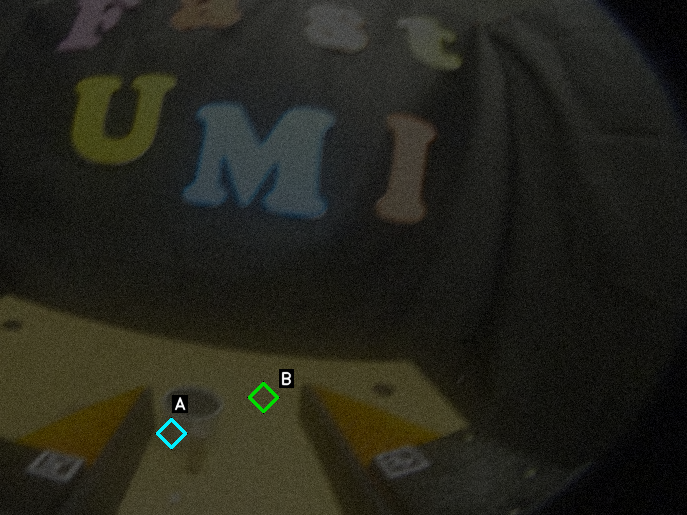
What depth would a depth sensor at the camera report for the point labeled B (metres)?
0.523

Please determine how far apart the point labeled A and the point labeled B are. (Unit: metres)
0.230

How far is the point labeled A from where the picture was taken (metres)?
0.305

